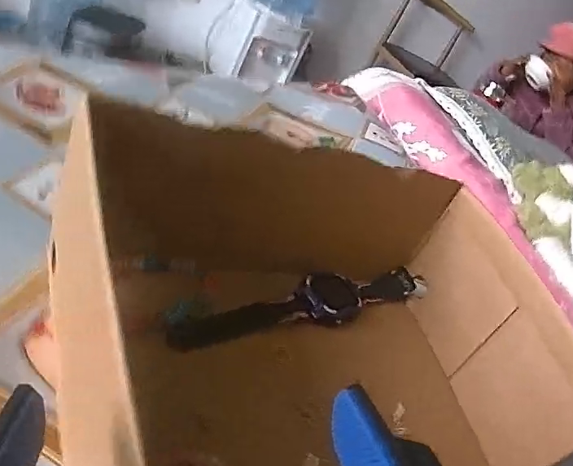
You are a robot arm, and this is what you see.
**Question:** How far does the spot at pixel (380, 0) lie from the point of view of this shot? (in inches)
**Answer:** Approx. 79.4 in.

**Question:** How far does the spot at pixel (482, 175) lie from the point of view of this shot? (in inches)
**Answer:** Approx. 28.5 in.

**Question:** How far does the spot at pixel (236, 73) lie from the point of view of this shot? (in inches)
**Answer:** Approx. 74.0 in.

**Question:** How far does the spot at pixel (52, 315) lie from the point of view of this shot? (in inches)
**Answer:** Approx. 9.8 in.

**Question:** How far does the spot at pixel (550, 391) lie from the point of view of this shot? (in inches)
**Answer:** Approx. 11.4 in.

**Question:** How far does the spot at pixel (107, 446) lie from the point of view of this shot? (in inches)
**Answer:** Approx. 5.3 in.

